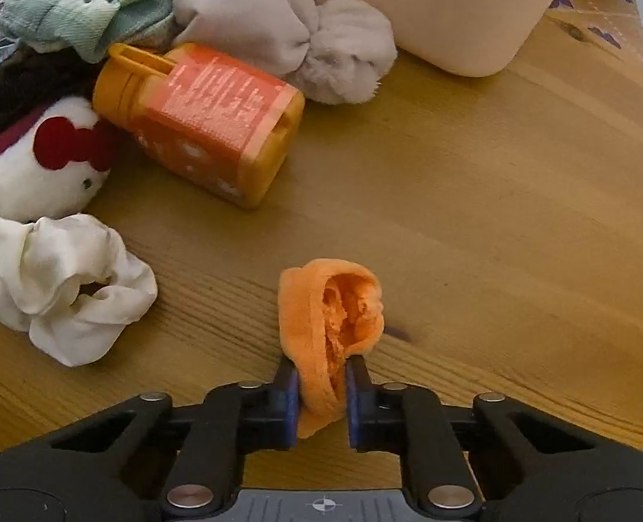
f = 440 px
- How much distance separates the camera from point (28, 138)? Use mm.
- 148 mm
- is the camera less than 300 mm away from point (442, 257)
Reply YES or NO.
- YES
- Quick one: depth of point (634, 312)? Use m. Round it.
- 0.19 m
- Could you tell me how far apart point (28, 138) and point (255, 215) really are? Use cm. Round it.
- 11 cm
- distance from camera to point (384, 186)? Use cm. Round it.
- 20 cm
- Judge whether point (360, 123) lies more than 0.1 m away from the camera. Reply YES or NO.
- YES
